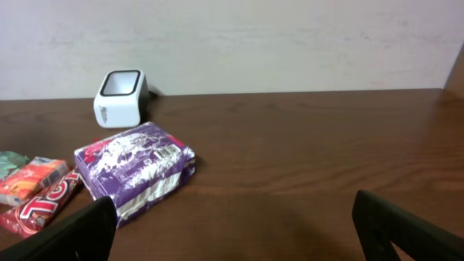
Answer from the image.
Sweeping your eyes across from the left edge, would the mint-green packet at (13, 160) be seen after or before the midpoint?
Before.
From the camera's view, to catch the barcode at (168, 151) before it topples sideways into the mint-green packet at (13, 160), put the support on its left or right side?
Left.
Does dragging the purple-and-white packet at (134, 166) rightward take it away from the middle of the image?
No.
